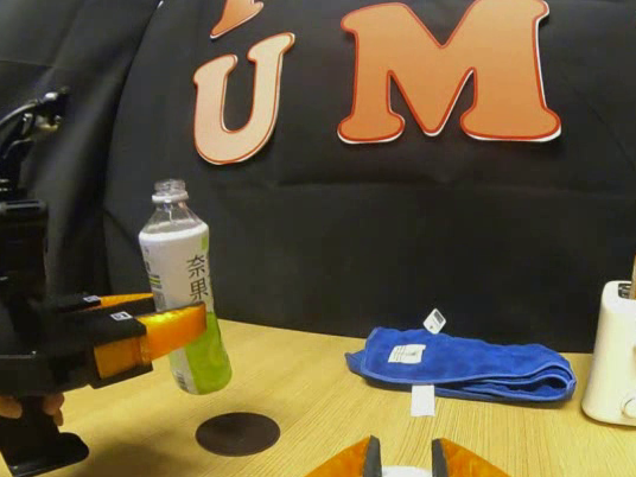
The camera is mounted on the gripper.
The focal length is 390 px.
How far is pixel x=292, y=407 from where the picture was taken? 39.6 centimetres
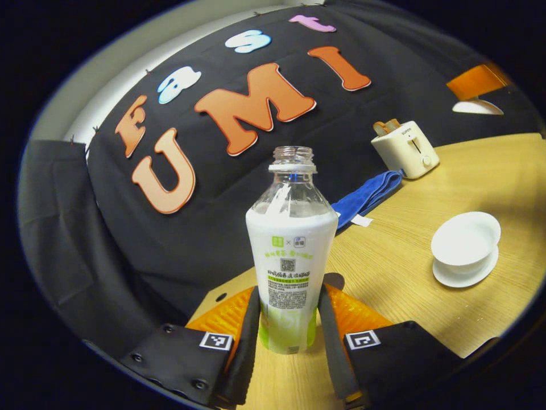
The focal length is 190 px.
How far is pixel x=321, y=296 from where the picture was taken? 11.5 centimetres
